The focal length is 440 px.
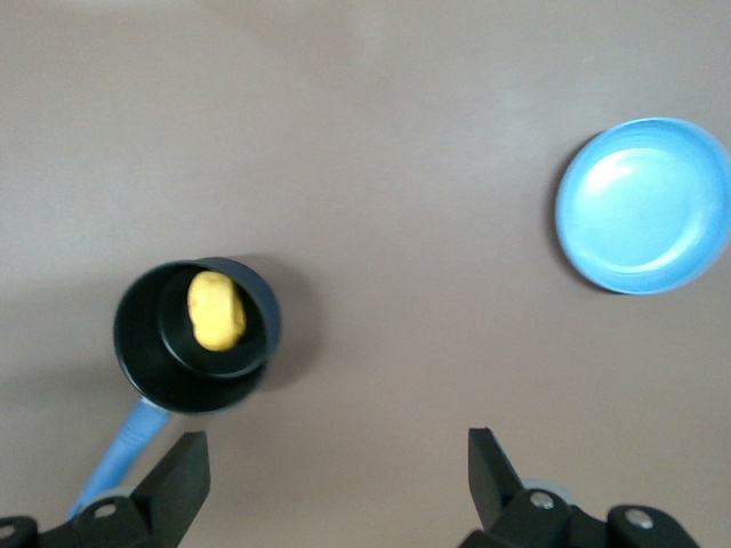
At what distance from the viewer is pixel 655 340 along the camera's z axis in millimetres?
541

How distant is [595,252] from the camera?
0.518 m

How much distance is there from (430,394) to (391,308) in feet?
0.397

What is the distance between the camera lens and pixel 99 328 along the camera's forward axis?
21.62 inches

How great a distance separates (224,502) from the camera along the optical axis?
0.583 meters

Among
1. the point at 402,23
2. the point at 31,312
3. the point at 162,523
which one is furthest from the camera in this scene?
the point at 31,312

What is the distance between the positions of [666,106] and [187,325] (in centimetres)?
61.7

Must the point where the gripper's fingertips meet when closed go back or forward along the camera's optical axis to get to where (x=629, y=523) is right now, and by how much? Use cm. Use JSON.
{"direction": "back", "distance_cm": 7.1}

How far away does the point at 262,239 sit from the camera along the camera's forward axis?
1.738 ft

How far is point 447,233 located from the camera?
20.71 inches

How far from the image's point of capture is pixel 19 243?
0.535 m

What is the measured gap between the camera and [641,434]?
55.9 cm

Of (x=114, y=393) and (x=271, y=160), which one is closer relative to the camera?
(x=271, y=160)

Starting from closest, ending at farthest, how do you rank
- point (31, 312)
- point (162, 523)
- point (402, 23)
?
point (162, 523)
point (402, 23)
point (31, 312)

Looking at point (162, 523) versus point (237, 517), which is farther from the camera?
point (237, 517)

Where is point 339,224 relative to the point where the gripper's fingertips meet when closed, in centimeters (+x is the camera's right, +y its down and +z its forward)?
(-2.3, -12.1, 36.2)

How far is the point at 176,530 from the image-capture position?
122 millimetres

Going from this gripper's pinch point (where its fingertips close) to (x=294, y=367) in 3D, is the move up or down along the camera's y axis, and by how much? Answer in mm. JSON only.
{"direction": "down", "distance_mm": 54}

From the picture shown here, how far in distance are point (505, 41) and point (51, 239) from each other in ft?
1.916

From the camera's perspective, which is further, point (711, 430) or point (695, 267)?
point (711, 430)

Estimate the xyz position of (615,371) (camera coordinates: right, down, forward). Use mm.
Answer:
(308, 120, 547)

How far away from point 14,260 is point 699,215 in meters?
0.823

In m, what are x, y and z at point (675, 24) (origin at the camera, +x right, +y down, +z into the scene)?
(0.342, -0.280, 0.487)

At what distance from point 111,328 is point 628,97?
676 mm

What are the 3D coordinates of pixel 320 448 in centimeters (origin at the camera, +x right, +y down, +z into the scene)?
(-6.2, 22.3, 56.9)

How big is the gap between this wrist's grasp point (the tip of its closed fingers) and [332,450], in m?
0.440

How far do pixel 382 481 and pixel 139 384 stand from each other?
0.321 m
